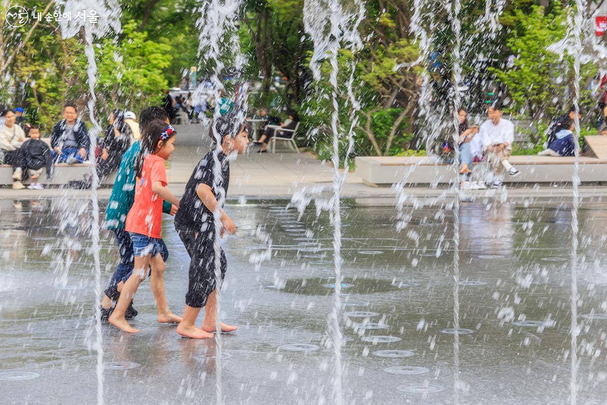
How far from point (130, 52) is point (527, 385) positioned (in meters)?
18.6

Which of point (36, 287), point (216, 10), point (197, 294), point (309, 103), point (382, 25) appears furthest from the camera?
point (216, 10)

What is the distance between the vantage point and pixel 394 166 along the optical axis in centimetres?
1705

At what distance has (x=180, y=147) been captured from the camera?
97.7ft

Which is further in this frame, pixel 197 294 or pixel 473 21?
pixel 473 21

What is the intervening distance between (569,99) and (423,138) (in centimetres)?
347

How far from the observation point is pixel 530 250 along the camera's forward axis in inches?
399

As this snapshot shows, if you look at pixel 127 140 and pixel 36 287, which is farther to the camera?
pixel 127 140

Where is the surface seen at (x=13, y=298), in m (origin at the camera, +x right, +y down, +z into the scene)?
(-2.46, 0.82, 7.66)

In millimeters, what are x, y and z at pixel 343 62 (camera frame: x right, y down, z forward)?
(953, -3370, 21688)

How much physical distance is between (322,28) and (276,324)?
896 inches

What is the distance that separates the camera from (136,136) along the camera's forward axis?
14.4 metres

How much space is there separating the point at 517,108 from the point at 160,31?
18.6m

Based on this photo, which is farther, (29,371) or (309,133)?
(309,133)

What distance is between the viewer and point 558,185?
1720 centimetres

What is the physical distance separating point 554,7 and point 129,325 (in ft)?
57.6

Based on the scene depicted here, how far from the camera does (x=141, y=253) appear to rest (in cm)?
641

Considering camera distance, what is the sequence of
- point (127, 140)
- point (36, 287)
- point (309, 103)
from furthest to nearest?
point (309, 103)
point (127, 140)
point (36, 287)

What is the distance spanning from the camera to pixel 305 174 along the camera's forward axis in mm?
19484

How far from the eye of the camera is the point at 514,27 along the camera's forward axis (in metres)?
24.3

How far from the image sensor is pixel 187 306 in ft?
20.6

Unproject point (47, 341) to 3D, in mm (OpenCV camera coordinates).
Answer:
(-1782, 966, 6285)

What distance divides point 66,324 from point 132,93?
1560 centimetres
